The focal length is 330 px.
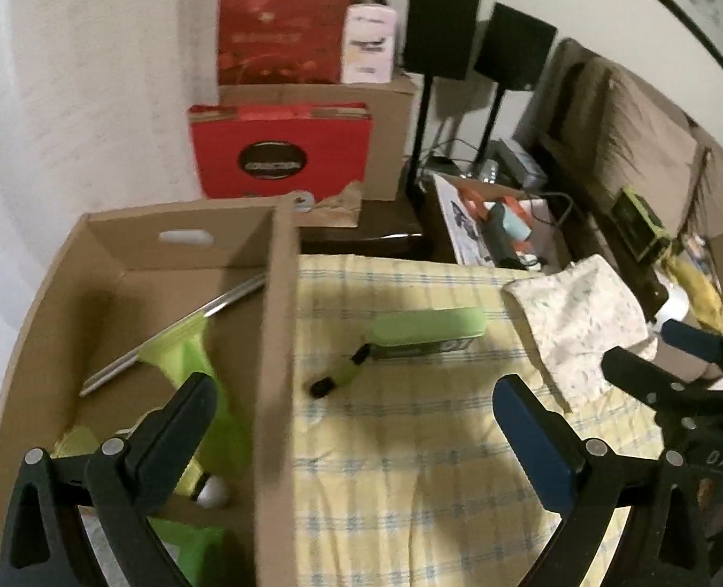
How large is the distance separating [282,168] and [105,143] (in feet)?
1.070

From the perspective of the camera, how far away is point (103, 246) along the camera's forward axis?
26.8cm

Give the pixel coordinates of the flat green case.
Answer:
[423,334]

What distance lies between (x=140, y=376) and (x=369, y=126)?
0.464 m

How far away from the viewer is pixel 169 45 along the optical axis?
242 mm

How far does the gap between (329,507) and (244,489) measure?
6.4 centimetres

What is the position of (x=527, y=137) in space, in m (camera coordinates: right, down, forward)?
(0.571, -0.526, 0.931)

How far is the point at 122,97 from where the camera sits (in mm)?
224

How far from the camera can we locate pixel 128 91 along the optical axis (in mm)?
229

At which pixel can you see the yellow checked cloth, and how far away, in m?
(410, 472), 0.227 m

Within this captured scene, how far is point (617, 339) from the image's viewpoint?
303 mm

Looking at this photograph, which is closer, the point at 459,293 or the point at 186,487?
the point at 186,487

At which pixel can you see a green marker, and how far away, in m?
[340,374], 0.263 m

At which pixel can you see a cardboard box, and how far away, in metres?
[279,311], 0.195 metres

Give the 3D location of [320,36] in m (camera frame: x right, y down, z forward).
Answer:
(-0.067, -0.432, 0.427)

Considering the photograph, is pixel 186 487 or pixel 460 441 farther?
pixel 460 441

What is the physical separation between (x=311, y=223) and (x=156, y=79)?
16.07 inches

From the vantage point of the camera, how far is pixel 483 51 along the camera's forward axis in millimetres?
639

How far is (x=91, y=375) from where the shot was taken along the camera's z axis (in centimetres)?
23.2

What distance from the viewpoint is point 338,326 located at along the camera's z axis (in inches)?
11.88

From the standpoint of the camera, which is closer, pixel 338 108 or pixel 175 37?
pixel 175 37

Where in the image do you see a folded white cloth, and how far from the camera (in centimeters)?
(578, 317), 32.2 centimeters
